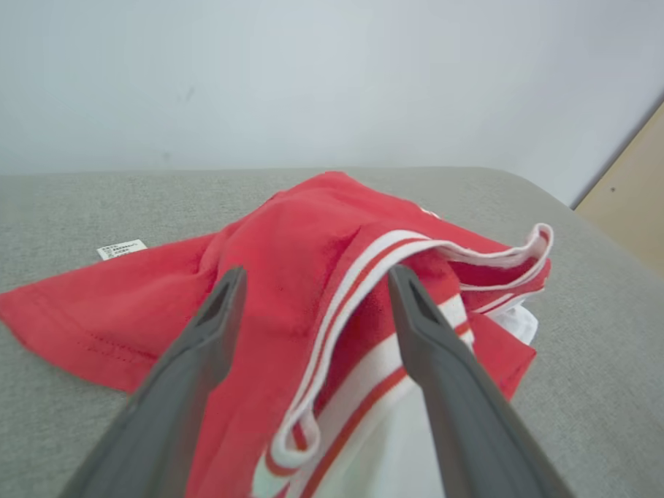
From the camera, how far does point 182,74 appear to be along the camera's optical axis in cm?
43.4

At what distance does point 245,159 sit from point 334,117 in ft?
0.535

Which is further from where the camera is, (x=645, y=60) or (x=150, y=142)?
(x=645, y=60)

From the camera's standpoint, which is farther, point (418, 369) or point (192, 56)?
point (192, 56)

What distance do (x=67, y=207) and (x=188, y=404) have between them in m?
0.236

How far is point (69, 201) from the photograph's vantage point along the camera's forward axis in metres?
0.240

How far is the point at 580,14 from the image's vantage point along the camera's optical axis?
0.695 metres

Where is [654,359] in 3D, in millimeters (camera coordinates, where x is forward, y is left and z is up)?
(340, -302, -104)

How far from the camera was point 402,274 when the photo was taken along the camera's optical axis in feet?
0.336

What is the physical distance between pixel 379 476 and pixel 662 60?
4.404 ft

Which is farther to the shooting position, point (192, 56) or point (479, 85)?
point (479, 85)

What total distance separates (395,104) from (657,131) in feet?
2.820

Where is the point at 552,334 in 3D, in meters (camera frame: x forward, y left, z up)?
(0.305, -0.183, -0.071)

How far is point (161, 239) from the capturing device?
236mm

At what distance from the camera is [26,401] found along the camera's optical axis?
0.453 feet

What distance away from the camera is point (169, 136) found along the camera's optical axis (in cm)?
47.9

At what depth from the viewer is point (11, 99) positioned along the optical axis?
0.360 meters

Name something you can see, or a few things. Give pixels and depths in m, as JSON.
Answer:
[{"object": "garment", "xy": [138, 310], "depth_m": 0.156}]
